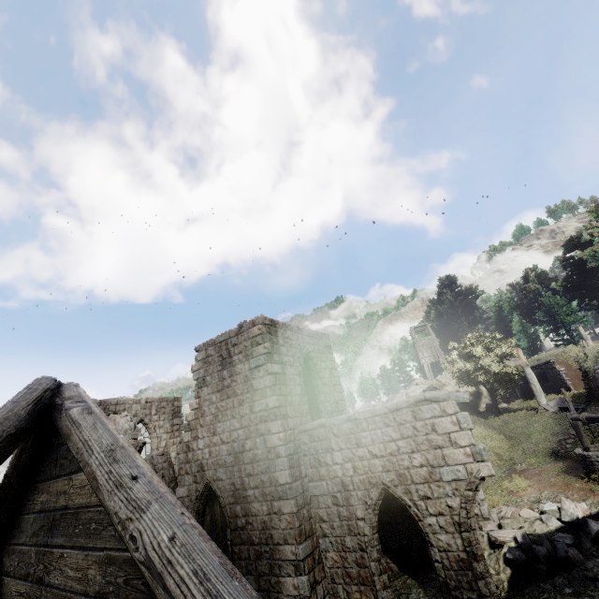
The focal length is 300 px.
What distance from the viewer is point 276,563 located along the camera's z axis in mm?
9703

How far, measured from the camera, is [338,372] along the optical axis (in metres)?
16.3

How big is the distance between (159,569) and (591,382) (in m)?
25.8

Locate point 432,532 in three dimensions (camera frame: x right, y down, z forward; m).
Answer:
(3.80, 6.63, 8.54)

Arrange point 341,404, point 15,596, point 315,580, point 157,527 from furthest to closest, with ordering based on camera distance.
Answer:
point 341,404
point 315,580
point 15,596
point 157,527

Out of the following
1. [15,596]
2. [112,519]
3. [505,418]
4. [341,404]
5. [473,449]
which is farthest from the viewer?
[505,418]

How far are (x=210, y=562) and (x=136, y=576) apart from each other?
90 cm

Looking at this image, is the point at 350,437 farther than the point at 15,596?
Yes

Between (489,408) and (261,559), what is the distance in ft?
98.2

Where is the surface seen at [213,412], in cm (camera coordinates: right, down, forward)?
(-365, 481, 1277)

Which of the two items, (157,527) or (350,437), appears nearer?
(157,527)

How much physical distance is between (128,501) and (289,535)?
31.0 feet

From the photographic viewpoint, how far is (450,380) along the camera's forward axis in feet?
114

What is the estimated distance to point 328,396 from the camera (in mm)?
14359

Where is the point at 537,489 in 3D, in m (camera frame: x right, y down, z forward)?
(9.62, 7.69, 12.09)

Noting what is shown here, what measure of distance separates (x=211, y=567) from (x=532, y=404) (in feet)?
101

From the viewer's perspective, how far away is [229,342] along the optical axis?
13211 millimetres

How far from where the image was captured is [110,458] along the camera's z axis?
285 centimetres

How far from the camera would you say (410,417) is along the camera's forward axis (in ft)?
31.3

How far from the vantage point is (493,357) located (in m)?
25.0

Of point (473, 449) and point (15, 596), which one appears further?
point (473, 449)

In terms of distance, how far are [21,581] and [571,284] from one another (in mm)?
44652

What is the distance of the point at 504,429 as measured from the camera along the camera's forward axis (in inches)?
842
